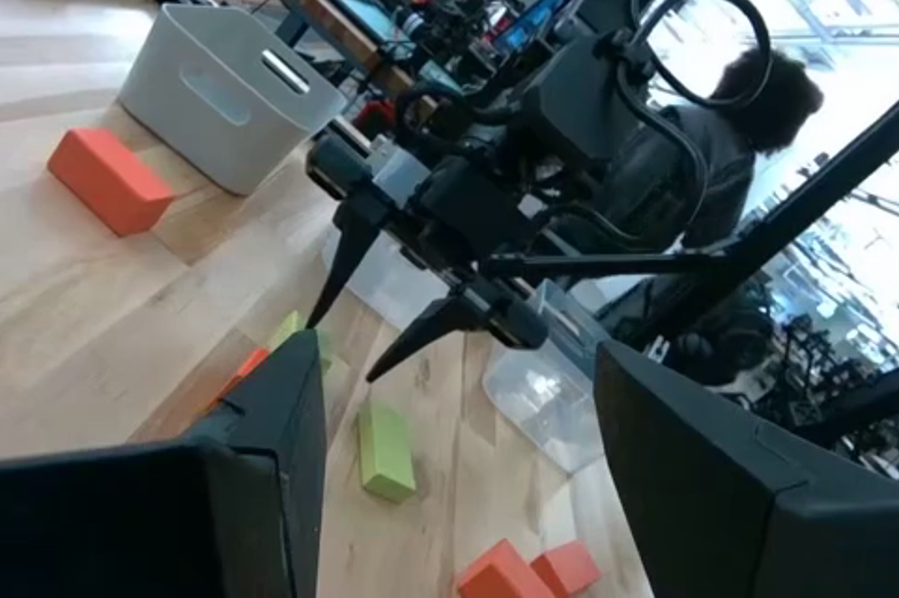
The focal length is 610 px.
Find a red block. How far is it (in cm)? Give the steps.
Pixel: (113, 180)
Edge pixels: (85, 204), (133, 154)
Apparent size = √((133 − 85)² + (204 − 154)²) = 69 px
Real size ≈ 4.0 cm
Distance = focal length × real size ÷ apparent size = 610 × 4.0 ÷ 69 = 35.4 cm
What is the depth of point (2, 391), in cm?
23.8
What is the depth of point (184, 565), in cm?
4.1
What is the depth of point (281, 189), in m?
0.566
